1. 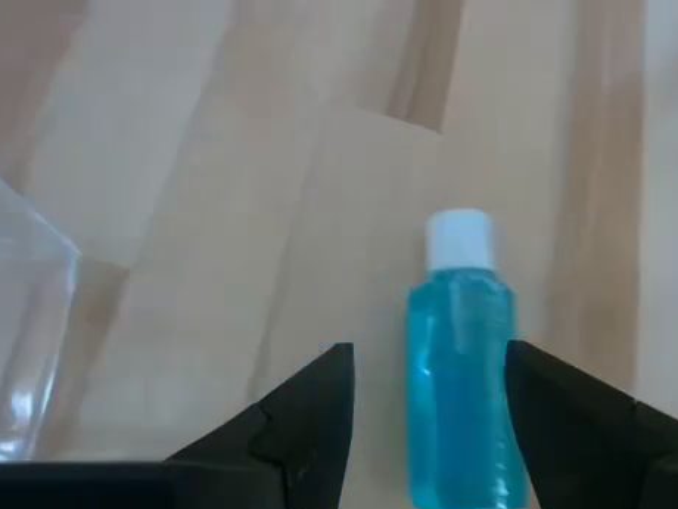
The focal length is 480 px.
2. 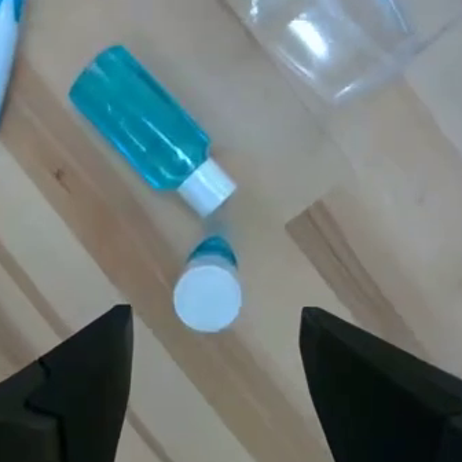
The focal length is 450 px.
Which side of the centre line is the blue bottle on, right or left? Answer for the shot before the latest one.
Right.
